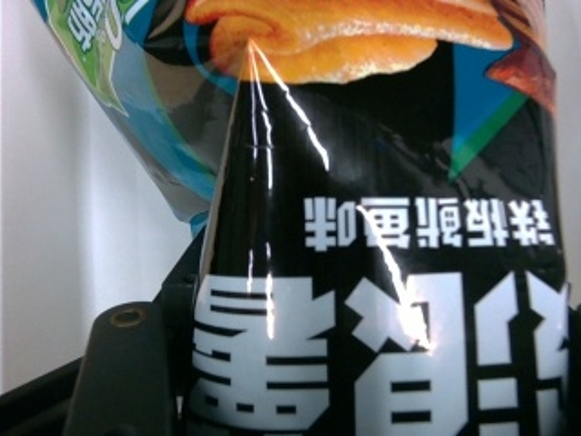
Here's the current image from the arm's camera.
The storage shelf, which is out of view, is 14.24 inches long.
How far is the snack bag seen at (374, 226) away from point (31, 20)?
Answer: I'd say 14.8 centimeters.
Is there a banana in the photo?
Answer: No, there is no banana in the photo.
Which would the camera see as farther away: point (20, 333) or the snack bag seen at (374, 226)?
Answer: Point (20, 333) is farther.
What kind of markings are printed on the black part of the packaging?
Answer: It has large, pale Chinese characters that appear upside down.
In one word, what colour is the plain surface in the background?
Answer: White
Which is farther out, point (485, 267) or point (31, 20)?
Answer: It would be point (31, 20).
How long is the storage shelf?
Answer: The storage shelf is 14.24 inches long.
